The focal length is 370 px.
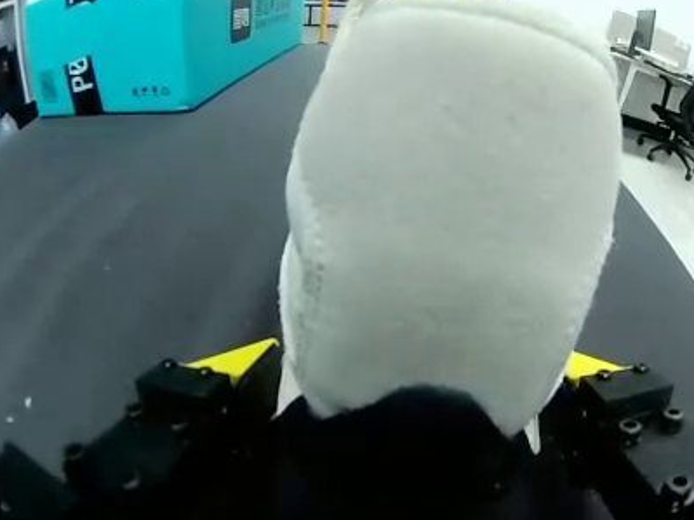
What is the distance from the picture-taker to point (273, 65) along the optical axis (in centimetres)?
45.7

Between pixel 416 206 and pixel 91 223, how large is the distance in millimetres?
222

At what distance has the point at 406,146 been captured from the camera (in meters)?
0.048

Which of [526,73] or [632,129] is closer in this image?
[526,73]

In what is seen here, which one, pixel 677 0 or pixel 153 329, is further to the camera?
pixel 677 0

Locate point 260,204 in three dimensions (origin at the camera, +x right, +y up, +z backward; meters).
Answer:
(-0.051, 0.031, -0.208)

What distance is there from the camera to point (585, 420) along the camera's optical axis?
0.068m

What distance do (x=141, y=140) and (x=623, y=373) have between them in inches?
13.79

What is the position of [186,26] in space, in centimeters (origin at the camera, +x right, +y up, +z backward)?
(-15.7, 20.3, -26.3)

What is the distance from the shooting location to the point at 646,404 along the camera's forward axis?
5.7cm

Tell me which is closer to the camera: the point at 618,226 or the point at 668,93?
the point at 618,226

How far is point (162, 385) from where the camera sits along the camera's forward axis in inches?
2.89

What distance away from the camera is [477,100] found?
0.044 m

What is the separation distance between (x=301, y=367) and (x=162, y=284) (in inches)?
4.73

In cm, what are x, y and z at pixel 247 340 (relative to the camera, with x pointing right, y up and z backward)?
(-4.0, -3.2, -14.0)

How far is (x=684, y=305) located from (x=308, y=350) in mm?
216

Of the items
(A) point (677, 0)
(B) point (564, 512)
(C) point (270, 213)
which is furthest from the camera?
(A) point (677, 0)

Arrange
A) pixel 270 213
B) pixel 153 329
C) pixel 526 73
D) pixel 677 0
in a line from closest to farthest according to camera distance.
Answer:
pixel 526 73 → pixel 153 329 → pixel 270 213 → pixel 677 0

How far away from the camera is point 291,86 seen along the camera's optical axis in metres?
0.384

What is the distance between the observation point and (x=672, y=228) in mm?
1450

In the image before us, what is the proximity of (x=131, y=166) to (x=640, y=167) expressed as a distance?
2.976 metres

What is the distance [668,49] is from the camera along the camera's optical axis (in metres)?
2.008

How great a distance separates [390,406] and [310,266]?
0.030 meters
